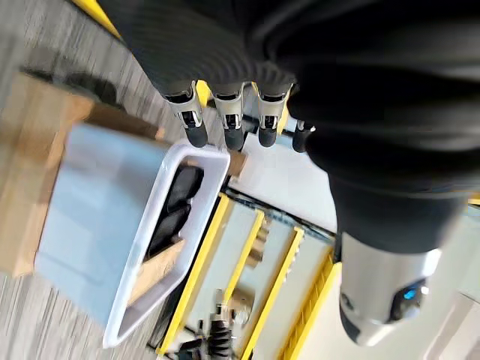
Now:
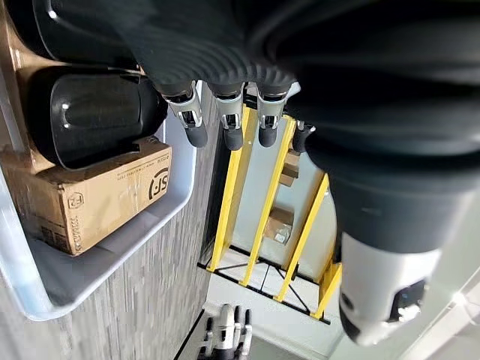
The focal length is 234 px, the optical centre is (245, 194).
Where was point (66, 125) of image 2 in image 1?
hidden
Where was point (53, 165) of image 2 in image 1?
hidden
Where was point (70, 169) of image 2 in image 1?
hidden
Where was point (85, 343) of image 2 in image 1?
out of view
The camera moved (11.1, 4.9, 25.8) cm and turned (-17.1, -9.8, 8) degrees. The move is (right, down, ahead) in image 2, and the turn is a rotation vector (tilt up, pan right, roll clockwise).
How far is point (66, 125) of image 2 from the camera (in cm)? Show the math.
Same point in image 1: hidden, so can't triangulate
Depth ~ 36.5 cm
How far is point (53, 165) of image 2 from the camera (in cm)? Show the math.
Same point in image 1: hidden, so can't triangulate
Depth ~ 37.7 cm
